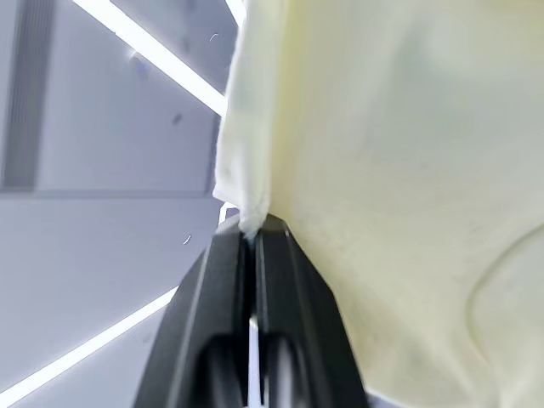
The estimated depth of point column 284, row 235 from the camera is 7.1 cm.
The estimated depth of point column 278, row 221 from the camera is 7.5 cm.
The estimated depth of point column 269, row 258 from the camera is 6.6 cm.
distance from point column 269, row 258 to point column 278, row 221 is roughly 1.3 cm
